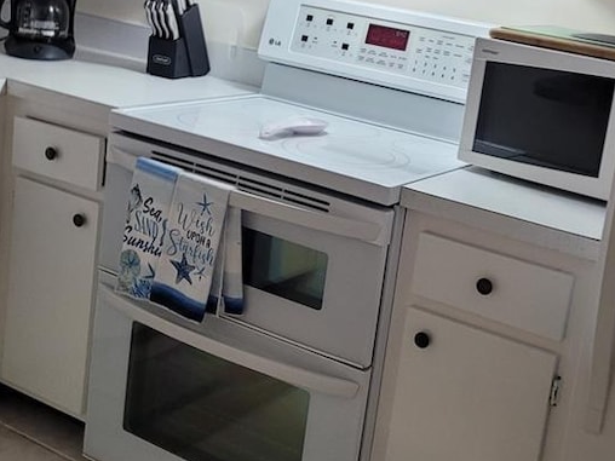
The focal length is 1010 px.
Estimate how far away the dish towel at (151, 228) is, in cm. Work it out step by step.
Edge pixels: (158, 161), (129, 295)
Actual span ~ 31.0 cm
Span in pixels = sqrt((158 - 129)**2 + (295 - 161)**2) = 137 px
Distance = focal length * actual span / span in pixels = 1010 * 31.0 / 137 = 228.5 cm
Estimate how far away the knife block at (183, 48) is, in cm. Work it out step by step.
Edge pixels: (194, 3), (194, 78)
Actual span ~ 21.8 cm
Span in pixels = 78 - 3 = 75 px
Distance = focal length * actual span / span in pixels = 1010 * 21.8 / 75 = 293.6 cm
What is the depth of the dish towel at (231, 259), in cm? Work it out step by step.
Edge pixels: (231, 204), (231, 314)
Actual span ~ 23.7 cm
Span in pixels = 314 - 204 = 110 px
Distance = focal length * actual span / span in pixels = 1010 * 23.7 / 110 = 217.6 cm
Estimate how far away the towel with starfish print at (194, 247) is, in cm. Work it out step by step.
Edge pixels: (205, 181), (176, 312)
Actual span ~ 29.4 cm
Span in pixels = sqrt((205 - 176)**2 + (312 - 181)**2) = 134 px
Distance = focal length * actual span / span in pixels = 1010 * 29.4 / 134 = 221.6 cm
